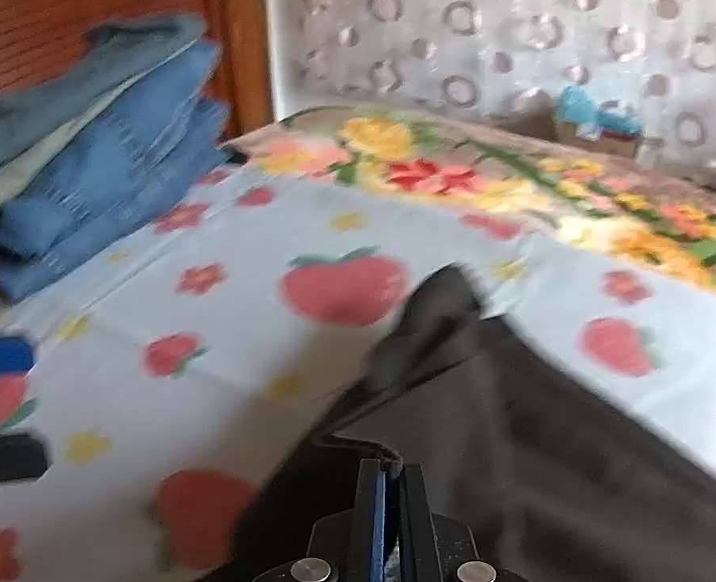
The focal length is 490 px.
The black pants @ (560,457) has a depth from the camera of 191 mm.
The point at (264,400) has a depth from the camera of 235 mm.
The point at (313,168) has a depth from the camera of 1106 mm.
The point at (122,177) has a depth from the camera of 338 mm.
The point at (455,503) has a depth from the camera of 166 mm.
